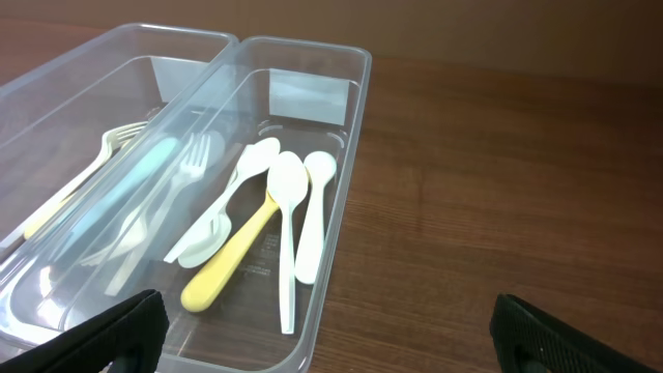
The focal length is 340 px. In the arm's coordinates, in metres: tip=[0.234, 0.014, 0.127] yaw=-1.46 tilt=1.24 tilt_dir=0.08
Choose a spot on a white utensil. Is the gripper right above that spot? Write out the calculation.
White utensil: pixel (318, 162)
Spot straight below the gripper: below the picture
Offset right in the picture: about -0.002 m
Offset up in the picture: about 0.224 m
Picture right, in the arm's axes = (cos(yaw), sin(yaw)) = (cos(-1.46), sin(-1.46)) = (0.111, -0.994)
Picture up, in the arm's axes = (-sin(yaw), cos(yaw)) = (0.994, 0.111)
Move = offset right * picture right + offset up * picture up = -0.002 * (0.111, -0.994) + 0.224 * (0.994, 0.111) = (0.222, 0.027) m
Target = tip + move = (0.234, 0.014) + (0.222, 0.027) = (0.456, 0.041) m
Distance to move = sqrt(0.222^2 + 0.027^2) = 0.224 m
Lined up (within 0.02 m)? 0.224 >= 0.02, so no
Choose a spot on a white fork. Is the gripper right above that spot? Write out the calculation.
White fork: pixel (192, 166)
Spot straight below the gripper: below the picture
Offset right in the picture: about -0.126 m
Offset up in the picture: about 0.206 m
Picture right, in the arm's axes = (cos(yaw), sin(yaw)) = (cos(-1.46), sin(-1.46)) = (0.111, -0.994)
Picture up, in the arm's axes = (-sin(yaw), cos(yaw)) = (0.994, 0.111)
Move = offset right * picture right + offset up * picture up = -0.126 * (0.111, -0.994) + 0.206 * (0.994, 0.111) = (0.191, 0.148) m
Target = tip + move = (0.234, 0.014) + (0.191, 0.148) = (0.425, 0.162) m
Distance to move = sqrt(0.191^2 + 0.148^2) = 0.242 m
Lined up (within 0.02 m)? 0.242 >= 0.02, so no
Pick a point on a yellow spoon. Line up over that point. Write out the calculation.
Yellow spoon: pixel (205, 285)
Spot straight below the gripper: below the picture
Offset right in the picture: about -0.076 m
Offset up in the picture: about 0.075 m
Picture right, in the arm's axes = (cos(yaw), sin(yaw)) = (cos(-1.46), sin(-1.46)) = (0.111, -0.994)
Picture up, in the arm's axes = (-sin(yaw), cos(yaw)) = (0.994, 0.111)
Move = offset right * picture right + offset up * picture up = -0.076 * (0.111, -0.994) + 0.075 * (0.994, 0.111) = (0.066, 0.084) m
Target = tip + move = (0.234, 0.014) + (0.066, 0.084) = (0.300, 0.098) m
Distance to move = sqrt(0.066^2 + 0.084^2) = 0.107 m
Already lined up (within 0.02 m)? 0.107 >= 0.02, so no
